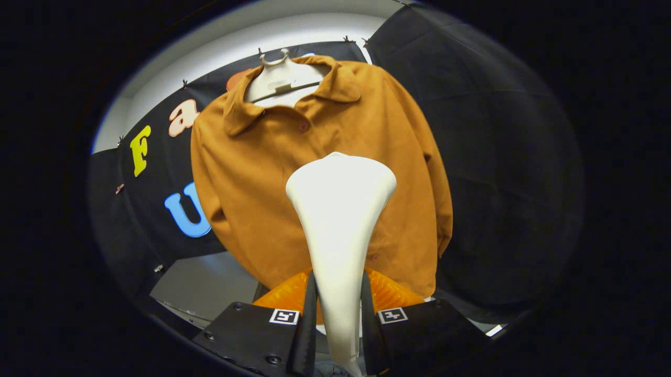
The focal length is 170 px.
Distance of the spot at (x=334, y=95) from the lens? 229 millimeters
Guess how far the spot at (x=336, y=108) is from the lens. 243 millimeters
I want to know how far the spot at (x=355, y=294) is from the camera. 104 millimeters
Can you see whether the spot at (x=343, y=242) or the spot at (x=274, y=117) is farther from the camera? the spot at (x=274, y=117)
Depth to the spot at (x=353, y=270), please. 111 millimeters
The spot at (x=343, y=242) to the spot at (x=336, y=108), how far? 235 millimeters
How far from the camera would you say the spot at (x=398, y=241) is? 299 millimeters
